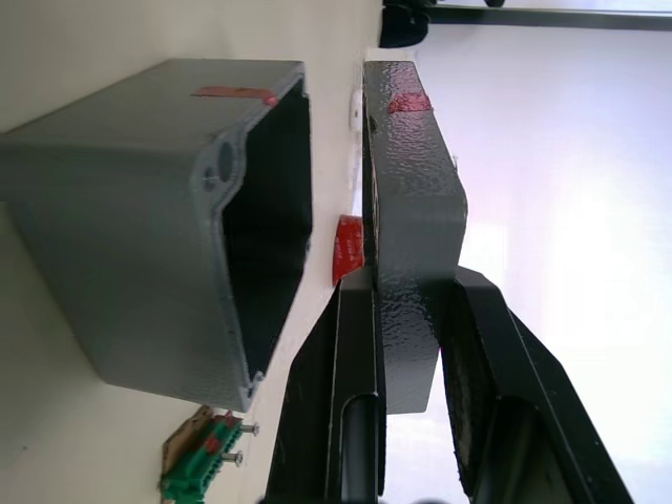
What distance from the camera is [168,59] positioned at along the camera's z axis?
123mm

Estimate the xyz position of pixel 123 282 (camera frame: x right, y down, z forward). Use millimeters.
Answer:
(-43, 7, 83)

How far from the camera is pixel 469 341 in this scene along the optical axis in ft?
0.228

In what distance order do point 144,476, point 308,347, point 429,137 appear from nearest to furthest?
point 308,347, point 429,137, point 144,476

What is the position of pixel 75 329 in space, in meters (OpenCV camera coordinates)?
(-0.061, 0.019, 0.094)

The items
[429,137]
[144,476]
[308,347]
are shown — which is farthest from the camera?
[144,476]

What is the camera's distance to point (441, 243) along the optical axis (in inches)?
2.94

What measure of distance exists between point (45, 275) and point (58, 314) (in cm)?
1.4

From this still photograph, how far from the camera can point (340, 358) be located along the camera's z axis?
66 millimetres

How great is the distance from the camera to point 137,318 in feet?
0.294

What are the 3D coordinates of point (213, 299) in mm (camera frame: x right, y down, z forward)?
(-25, 10, 82)

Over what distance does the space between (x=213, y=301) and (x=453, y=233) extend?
4.8cm

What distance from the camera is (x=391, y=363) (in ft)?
0.316

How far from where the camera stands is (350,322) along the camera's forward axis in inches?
2.90

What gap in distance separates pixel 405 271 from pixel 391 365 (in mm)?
29

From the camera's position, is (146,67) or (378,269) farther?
(146,67)

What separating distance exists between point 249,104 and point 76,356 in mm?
75

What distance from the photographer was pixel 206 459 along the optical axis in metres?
0.169

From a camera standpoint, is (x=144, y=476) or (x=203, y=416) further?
(x=203, y=416)

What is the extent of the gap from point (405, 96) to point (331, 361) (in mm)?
79

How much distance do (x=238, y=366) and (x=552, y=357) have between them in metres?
0.065

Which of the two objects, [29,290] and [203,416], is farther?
[203,416]

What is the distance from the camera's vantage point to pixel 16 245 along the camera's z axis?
7.9 centimetres
